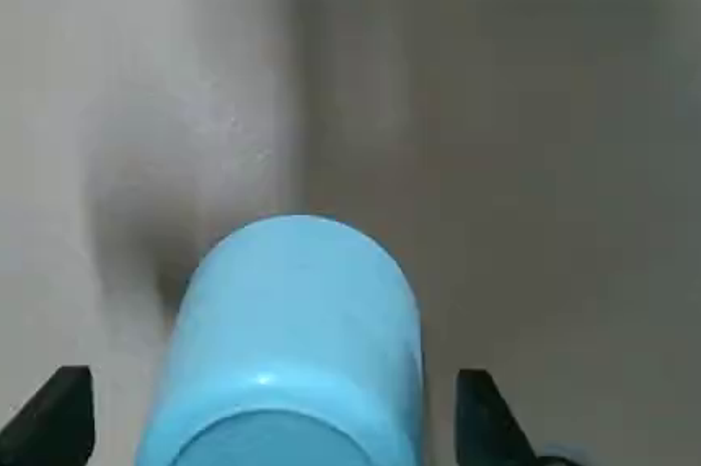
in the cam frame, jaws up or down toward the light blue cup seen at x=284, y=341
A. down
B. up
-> B. up
